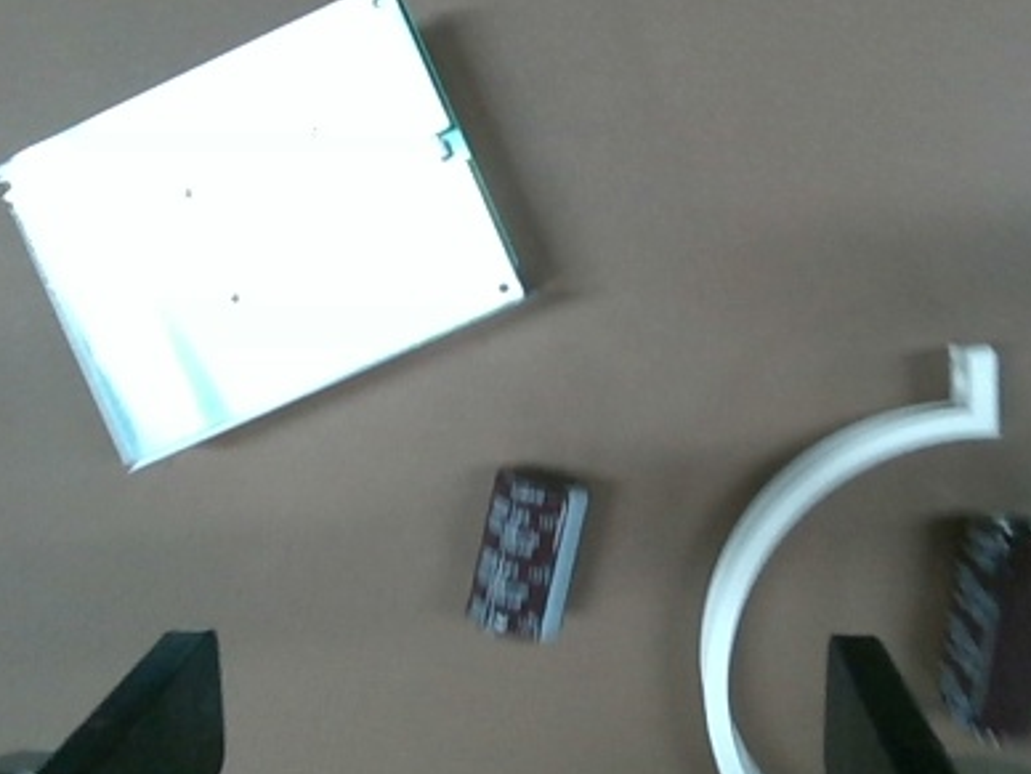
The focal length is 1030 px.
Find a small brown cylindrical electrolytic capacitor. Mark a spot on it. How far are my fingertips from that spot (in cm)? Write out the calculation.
Where the fingertips would meet: pixel (523, 691), depth ≈ 16.4 cm
Small brown cylindrical electrolytic capacitor: pixel (1013, 557), depth ≈ 30.0 cm
Ahead = object depth − fingertip depth = 30.0 − 16.4 = 13.6 cm
Right of the fingertips ≈ 13.5 cm
Down from the fingertips ≈ 1.3 cm
Straight-line distance = √(ahead² + right² + down²) = √(13.6² + 13.5² + 1.3²) = 19.2 cm
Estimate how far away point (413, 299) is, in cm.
29.5
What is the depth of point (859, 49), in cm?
31.9
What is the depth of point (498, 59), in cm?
32.7
